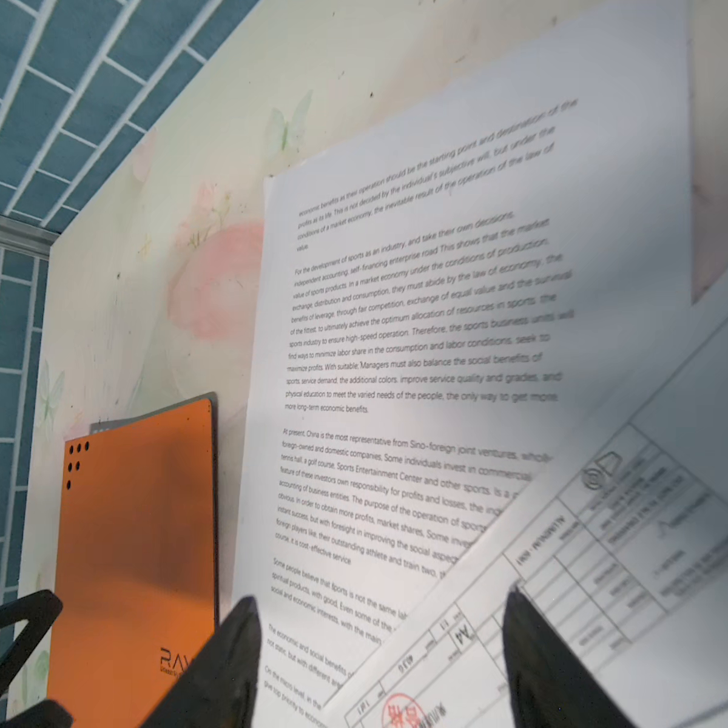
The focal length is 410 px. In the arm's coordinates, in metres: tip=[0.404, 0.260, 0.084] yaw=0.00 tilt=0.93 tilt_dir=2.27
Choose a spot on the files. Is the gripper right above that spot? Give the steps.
Files: at (412, 352)
Spot straight below the gripper: (492, 561)
Gap right in the picture ≈ -0.030 m
Gap up in the picture ≈ 0.075 m
Picture right, in the arm's axes = (cos(yaw), sin(yaw)) = (cos(0.00), sin(0.00)) = (1.000, 0.000)
Picture up, in the arm's axes = (-sin(yaw), cos(yaw)) = (0.000, 1.000)
Move = gap right × picture right + gap up × picture up = -0.030 × (1.000, 0.000) + 0.075 × (0.000, 1.000) = (-0.030, 0.075) m
New position = tip + move = (0.404, 0.260) + (-0.030, 0.075) = (0.374, 0.335) m
Distance to move = √((-0.030)² + 0.075²) = 0.081 m
Lined up (within 0.02 m)? 0.081 ≥ 0.02, so no
